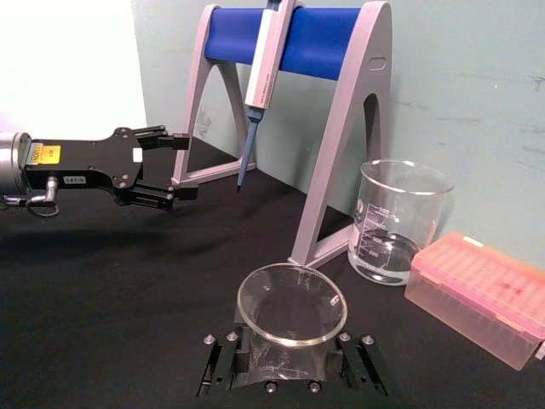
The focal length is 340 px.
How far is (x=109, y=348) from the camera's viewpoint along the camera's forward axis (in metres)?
0.280

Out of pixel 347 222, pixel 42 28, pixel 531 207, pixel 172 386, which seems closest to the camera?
pixel 172 386

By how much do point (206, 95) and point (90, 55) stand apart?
16.17 inches

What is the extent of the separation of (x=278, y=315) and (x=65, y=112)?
98.5 centimetres

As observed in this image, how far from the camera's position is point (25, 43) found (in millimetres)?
801

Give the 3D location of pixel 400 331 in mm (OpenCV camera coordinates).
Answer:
(123, 120, 315)

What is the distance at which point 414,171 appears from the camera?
15.04 inches

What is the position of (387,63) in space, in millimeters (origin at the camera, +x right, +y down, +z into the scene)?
(117, -141, 332)

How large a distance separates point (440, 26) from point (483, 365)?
32.9cm

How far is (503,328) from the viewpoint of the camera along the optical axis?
0.927 feet

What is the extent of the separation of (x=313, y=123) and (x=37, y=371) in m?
0.443

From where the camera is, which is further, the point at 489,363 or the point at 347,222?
the point at 347,222

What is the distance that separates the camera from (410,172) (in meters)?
0.385

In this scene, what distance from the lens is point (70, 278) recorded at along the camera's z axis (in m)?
0.353

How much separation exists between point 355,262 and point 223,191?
0.865ft

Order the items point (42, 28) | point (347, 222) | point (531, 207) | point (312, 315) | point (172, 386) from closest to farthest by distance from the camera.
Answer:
point (312, 315) → point (172, 386) → point (531, 207) → point (347, 222) → point (42, 28)

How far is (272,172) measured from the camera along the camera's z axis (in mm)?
631

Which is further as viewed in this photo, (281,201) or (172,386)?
(281,201)

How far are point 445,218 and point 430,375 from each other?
0.192 meters

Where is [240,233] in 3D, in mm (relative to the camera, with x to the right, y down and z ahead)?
(-40, 38, 450)

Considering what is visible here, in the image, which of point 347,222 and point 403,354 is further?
point 347,222

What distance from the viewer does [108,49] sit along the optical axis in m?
0.913

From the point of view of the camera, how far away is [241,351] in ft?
0.441
